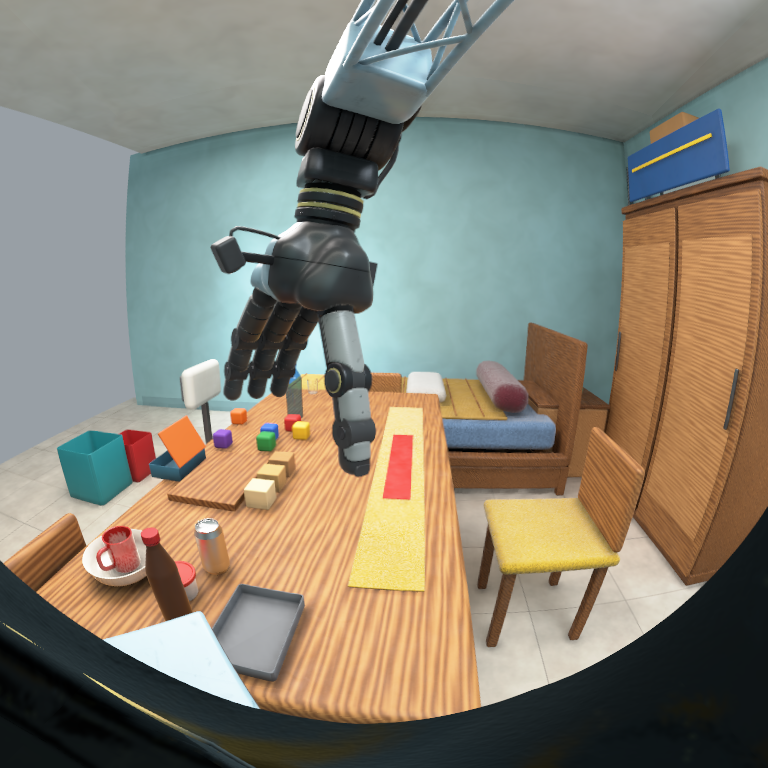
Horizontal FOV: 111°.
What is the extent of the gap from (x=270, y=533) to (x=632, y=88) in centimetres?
353.2

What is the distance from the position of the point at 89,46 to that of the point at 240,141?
2128mm

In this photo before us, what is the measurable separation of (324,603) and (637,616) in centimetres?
154.4

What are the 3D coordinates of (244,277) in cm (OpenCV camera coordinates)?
(-140.7, -107.4, 373.4)

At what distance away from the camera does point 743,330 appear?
119.5 centimetres

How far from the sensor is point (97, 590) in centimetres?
62.1

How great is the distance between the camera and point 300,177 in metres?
0.309

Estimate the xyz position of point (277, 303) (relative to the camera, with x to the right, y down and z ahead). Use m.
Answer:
(-0.105, -0.079, 0.375)

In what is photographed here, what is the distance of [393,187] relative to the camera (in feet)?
11.177

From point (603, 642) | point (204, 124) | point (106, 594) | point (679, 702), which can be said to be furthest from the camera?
point (204, 124)

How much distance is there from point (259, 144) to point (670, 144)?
357.9 centimetres

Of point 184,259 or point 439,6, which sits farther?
point 184,259

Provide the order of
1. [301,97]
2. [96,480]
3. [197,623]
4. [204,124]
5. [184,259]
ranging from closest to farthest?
[197,623]
[96,480]
[301,97]
[204,124]
[184,259]

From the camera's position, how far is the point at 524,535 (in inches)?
51.78

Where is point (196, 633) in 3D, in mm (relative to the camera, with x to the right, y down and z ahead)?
(-159, 211, 263)

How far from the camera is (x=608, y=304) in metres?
3.486

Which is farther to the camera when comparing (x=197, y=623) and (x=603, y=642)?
(x=603, y=642)

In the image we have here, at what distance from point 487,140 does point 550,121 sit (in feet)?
2.153

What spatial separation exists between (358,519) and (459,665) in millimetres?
511

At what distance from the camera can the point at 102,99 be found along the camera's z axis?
2.023m

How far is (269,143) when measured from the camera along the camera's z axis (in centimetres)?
336.8

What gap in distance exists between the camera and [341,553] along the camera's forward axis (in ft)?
2.825
